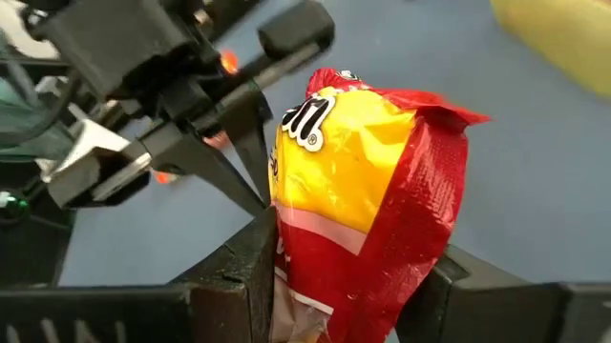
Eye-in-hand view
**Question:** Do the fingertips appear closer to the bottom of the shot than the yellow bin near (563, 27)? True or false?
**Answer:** True.

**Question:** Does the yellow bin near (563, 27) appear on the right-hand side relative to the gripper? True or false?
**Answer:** True.

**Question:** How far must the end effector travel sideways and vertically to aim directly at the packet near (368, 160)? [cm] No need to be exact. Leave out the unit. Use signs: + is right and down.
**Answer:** [+0, -4]

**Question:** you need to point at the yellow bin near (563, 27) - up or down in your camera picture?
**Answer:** up

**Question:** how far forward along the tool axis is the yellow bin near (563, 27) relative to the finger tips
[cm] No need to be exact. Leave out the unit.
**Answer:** 7

